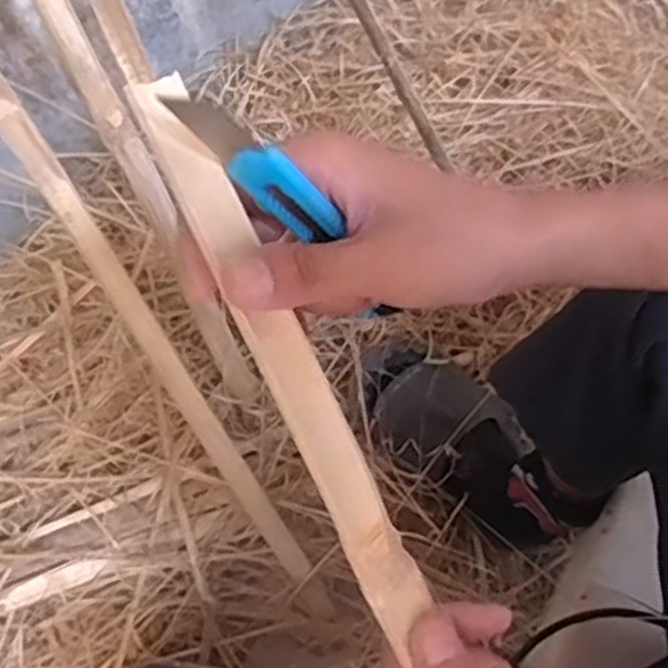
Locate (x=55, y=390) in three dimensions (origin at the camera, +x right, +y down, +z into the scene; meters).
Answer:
(-0.328, 0.067, 0.959)

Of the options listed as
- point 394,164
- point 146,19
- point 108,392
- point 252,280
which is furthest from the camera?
point 108,392

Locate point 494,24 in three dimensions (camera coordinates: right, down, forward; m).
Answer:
(0.178, -0.344, 0.891)

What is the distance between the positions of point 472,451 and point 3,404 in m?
0.541

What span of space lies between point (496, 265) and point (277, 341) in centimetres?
9.2

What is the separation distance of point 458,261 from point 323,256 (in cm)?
5.5

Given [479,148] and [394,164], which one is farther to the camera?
[479,148]

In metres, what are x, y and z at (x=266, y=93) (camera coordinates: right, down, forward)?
(-0.078, -0.278, 0.936)

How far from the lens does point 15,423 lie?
0.950m

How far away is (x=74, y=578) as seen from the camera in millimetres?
881

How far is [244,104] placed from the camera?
933mm

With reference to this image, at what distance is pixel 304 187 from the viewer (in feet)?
0.974

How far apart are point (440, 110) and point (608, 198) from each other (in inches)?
22.42

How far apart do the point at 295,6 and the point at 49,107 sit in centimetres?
30.5

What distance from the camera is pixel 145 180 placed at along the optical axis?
0.712m

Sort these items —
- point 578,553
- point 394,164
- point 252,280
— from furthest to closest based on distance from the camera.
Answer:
point 578,553
point 394,164
point 252,280

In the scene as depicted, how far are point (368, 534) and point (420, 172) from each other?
0.142 meters

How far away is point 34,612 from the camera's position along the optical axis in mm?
906

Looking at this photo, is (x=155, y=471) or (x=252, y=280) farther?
(x=155, y=471)

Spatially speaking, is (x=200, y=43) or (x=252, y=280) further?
(x=200, y=43)

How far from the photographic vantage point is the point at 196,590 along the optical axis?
86.4 centimetres

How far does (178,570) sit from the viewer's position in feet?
2.829

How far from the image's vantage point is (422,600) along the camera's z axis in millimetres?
321
